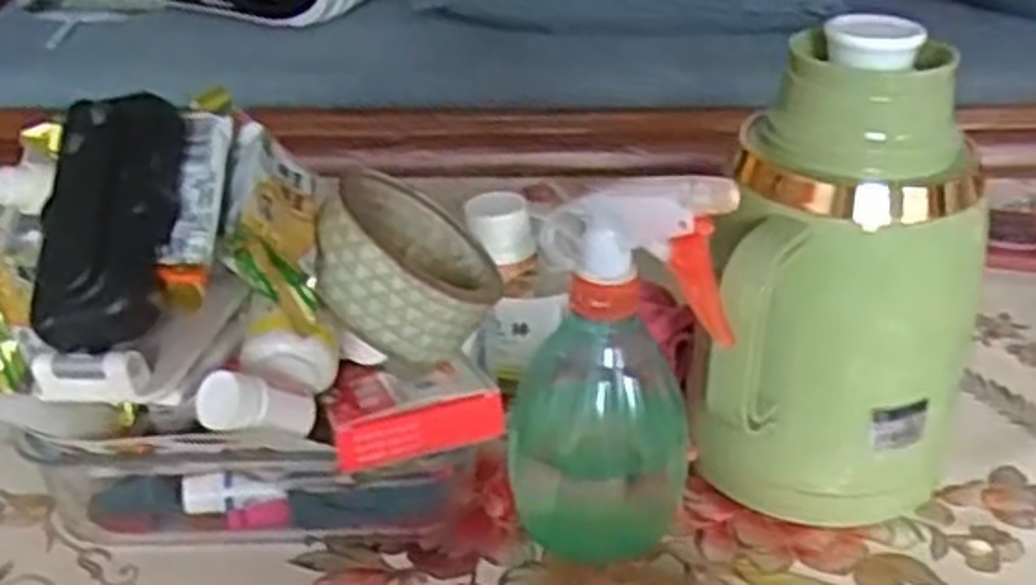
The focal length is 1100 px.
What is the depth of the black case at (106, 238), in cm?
44.0
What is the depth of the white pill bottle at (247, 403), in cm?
45.4
